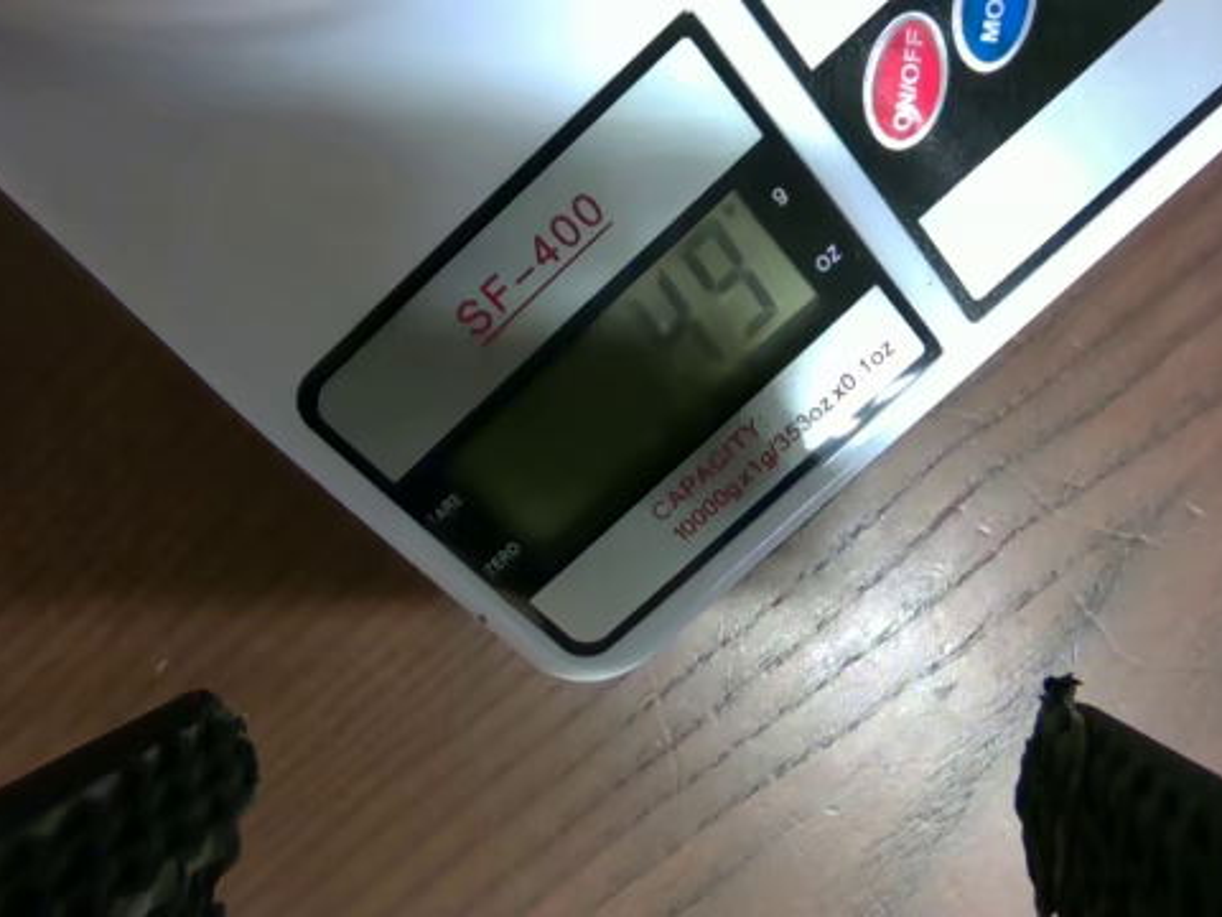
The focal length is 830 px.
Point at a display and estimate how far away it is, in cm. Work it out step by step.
Position in the image: (668, 360)
Endpoints: (497, 521), (780, 253)
Apparent size = √((780 - 497)² + (521 - 253)²) = 390 px
Actual size ≈ 5.1 cm
Distance = focal length × actual size / apparent size = 830 × 5.1 / 390 = 10.9 cm
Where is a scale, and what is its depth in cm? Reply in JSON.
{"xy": [581, 255], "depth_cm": 10.3}
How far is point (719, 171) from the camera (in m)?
0.103
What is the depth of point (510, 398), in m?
0.107
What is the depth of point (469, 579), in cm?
11.3
